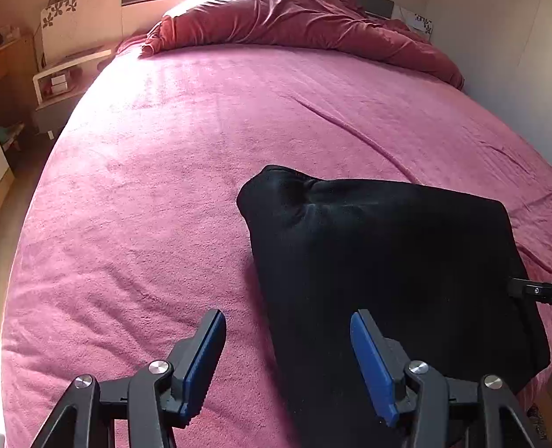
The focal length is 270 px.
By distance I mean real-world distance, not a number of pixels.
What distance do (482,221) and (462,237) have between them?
1.86 inches

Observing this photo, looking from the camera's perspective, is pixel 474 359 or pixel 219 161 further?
pixel 219 161

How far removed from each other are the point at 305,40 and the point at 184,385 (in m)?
1.155

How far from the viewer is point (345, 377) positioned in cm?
15.8

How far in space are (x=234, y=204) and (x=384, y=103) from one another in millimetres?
519

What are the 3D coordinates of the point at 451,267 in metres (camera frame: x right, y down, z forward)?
(0.161, 0.038, 0.209)

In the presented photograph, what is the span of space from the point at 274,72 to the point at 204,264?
23.35 inches

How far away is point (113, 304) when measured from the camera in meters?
0.201

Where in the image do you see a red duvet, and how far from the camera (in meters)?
[294, 17], 0.850 meters

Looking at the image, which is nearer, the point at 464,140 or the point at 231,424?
the point at 231,424

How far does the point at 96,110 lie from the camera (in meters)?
0.467

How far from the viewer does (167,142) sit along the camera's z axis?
14.99 inches

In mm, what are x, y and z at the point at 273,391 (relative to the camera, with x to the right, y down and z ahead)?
(-3, 123, 172)

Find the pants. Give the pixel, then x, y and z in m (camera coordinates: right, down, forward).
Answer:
(382,286), at (0.083, 0.048, 0.197)

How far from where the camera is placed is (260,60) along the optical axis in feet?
2.356

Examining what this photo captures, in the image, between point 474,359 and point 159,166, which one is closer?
point 474,359

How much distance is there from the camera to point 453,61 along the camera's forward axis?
1.536 m

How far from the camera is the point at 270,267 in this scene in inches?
8.37

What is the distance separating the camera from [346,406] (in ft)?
0.477
